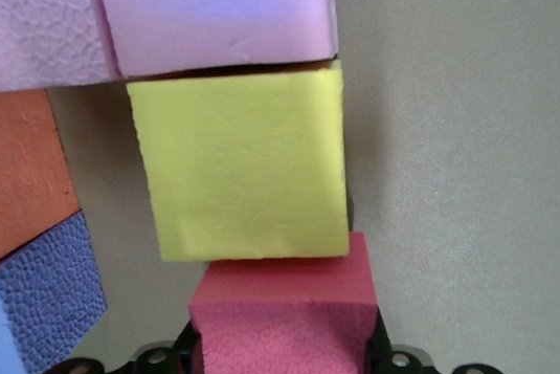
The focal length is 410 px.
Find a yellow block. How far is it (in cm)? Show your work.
Position in the image: (243, 151)
Edges: (148, 177), (343, 158)
Size in pixels = √((343 - 148)² + (177 - 158)²) = 196 px
True size ≈ 6.1 cm
Distance = focal length × true size / size in pixels = 410 × 6.1 / 196 = 12.8 cm
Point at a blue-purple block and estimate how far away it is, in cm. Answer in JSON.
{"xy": [41, 298], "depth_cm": 17.1}
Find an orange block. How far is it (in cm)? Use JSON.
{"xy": [26, 196], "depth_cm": 16.8}
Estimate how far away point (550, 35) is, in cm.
15.9
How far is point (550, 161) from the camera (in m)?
0.175
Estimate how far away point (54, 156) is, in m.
0.186
